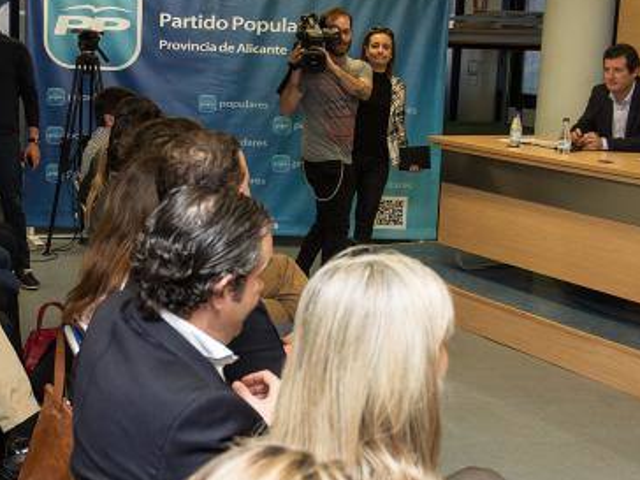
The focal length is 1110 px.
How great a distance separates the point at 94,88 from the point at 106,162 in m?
3.15

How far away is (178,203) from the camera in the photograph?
7.00ft

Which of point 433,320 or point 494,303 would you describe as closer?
point 433,320

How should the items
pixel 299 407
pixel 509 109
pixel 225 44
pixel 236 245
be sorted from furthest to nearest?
pixel 509 109 > pixel 225 44 > pixel 236 245 > pixel 299 407

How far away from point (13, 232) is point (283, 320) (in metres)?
2.51

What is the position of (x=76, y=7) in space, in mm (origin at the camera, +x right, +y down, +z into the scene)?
(-1593, -1516, 7256)

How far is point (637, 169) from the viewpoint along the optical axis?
17.5 feet

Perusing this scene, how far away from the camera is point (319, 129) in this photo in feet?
21.0

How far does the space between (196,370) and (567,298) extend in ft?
14.5

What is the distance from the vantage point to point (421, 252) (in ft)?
23.9

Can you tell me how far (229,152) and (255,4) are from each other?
444 centimetres

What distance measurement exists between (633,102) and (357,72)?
156 centimetres

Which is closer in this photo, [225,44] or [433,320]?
[433,320]

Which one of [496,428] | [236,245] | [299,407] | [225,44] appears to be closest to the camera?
[299,407]

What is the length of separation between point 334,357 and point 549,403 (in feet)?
11.1

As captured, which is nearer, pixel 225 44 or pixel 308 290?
pixel 308 290

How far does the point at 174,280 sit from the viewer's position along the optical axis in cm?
205

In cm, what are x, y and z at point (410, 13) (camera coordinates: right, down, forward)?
(63, -158, 783)

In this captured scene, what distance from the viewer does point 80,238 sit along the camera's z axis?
7535mm

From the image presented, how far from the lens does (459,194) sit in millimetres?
6525

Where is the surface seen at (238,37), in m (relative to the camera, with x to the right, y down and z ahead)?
(-0.56, -1.37, 7.55)

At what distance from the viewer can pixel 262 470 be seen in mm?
971

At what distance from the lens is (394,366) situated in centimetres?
160
